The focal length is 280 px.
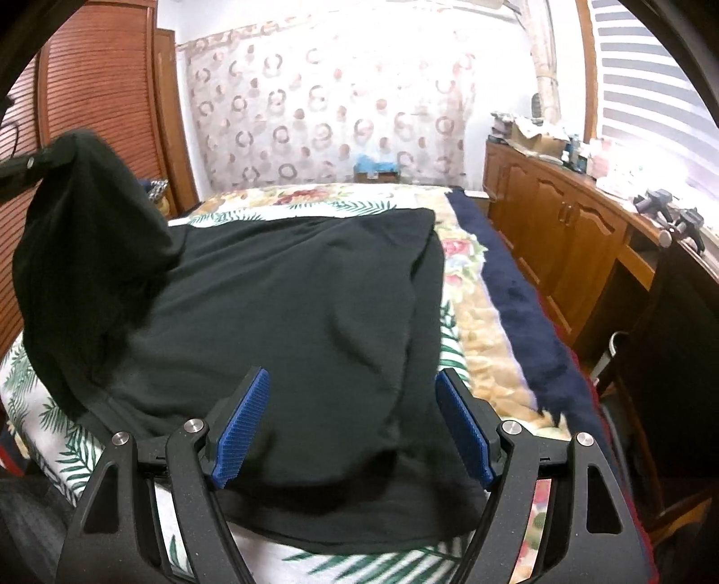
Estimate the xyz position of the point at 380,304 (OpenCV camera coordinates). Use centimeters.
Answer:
(1.9, 0.4, 19.1)

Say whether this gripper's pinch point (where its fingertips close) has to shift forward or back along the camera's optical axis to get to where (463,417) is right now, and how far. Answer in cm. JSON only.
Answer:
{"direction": "back", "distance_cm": 5.1}

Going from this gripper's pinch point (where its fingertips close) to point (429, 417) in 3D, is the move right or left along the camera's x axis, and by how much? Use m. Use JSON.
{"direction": "right", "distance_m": 0.040}

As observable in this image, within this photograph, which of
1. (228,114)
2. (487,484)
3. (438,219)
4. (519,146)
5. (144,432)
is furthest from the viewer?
(228,114)

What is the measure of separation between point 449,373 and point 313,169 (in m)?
2.177

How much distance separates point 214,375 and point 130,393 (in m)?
0.075

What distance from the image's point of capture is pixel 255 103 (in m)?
1.647

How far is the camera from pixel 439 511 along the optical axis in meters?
0.095

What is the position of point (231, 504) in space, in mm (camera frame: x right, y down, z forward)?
(-61, 104, 101)

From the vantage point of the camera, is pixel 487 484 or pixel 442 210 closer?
pixel 487 484

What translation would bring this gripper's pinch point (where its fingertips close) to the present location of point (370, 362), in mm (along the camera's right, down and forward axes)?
(8, -1, 18)

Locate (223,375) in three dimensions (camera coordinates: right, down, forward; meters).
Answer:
(-0.087, 0.052, 0.167)

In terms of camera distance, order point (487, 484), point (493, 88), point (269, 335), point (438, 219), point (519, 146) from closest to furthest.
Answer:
point (487, 484)
point (269, 335)
point (438, 219)
point (519, 146)
point (493, 88)

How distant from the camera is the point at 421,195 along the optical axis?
1.266m

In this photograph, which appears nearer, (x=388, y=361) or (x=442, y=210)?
(x=388, y=361)

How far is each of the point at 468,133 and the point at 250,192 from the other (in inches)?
64.06

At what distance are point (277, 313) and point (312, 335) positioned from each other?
1.78 inches

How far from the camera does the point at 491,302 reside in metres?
0.607

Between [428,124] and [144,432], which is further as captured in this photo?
[428,124]

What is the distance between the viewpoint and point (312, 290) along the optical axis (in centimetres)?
21.7

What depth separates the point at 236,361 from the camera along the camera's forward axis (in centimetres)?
17.7

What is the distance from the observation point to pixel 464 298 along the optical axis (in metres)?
0.626

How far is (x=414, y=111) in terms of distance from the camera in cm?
164.6

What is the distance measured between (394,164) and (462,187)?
23.06 inches

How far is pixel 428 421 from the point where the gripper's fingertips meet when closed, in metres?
0.048

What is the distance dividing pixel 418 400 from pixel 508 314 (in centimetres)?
53.5

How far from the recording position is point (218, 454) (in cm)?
6.1
